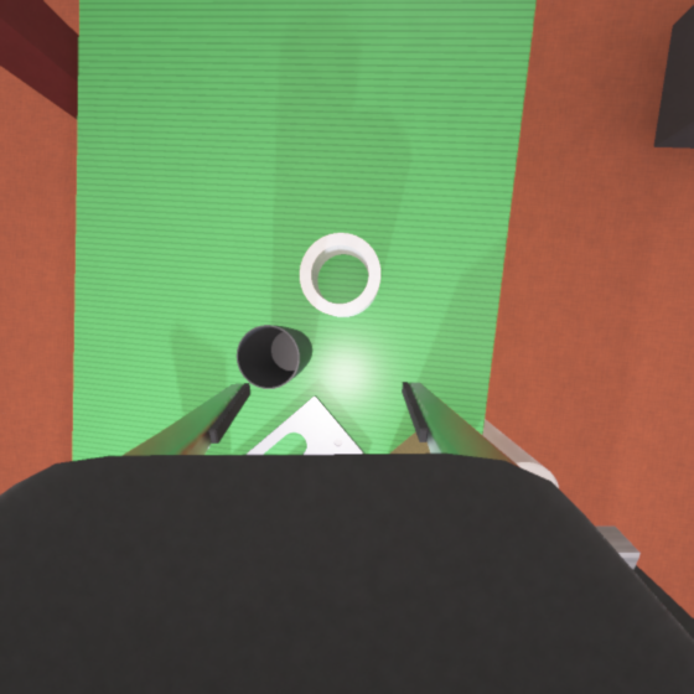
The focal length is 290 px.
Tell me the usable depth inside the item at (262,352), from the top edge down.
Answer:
9.9 cm
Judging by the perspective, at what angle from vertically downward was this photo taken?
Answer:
6°
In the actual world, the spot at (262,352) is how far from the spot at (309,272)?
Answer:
13.0 cm
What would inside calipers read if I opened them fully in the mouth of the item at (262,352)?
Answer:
7.1 cm
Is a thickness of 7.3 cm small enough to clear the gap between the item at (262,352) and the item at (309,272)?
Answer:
no
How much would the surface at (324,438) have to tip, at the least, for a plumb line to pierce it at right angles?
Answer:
0°
